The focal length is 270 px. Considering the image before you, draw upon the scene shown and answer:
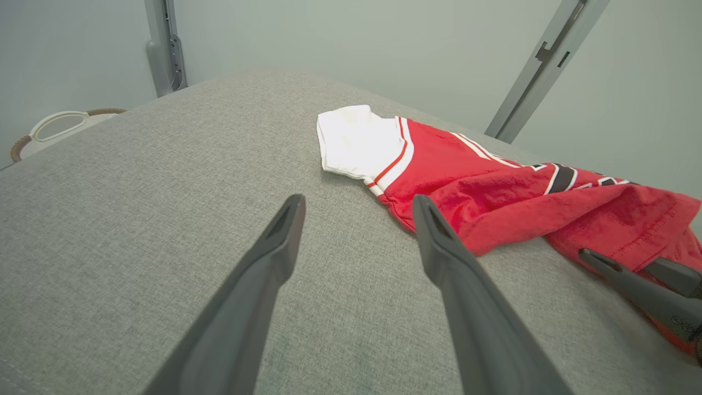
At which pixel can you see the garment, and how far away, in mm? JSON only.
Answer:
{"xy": [493, 192], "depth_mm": 231}

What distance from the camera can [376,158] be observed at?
264 mm

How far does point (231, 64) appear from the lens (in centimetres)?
81.7

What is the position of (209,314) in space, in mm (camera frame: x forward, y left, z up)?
(60, 32, -29)

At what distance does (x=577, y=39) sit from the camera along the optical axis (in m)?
0.546

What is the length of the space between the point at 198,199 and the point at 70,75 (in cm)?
64.4

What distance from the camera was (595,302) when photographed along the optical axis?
0.209 meters

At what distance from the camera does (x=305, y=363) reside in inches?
5.90

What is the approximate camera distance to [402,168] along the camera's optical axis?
0.827 feet

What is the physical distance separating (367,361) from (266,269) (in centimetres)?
12.0

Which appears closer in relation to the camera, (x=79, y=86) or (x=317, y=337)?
(x=317, y=337)

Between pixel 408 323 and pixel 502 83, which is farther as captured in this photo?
pixel 502 83

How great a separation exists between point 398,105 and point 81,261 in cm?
41.6

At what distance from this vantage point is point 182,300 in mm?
159

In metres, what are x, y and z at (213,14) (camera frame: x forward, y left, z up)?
(0.743, 0.394, 0.499)

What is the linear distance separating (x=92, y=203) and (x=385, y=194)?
0.226m

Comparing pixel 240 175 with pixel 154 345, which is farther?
pixel 240 175

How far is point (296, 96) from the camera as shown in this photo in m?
0.373
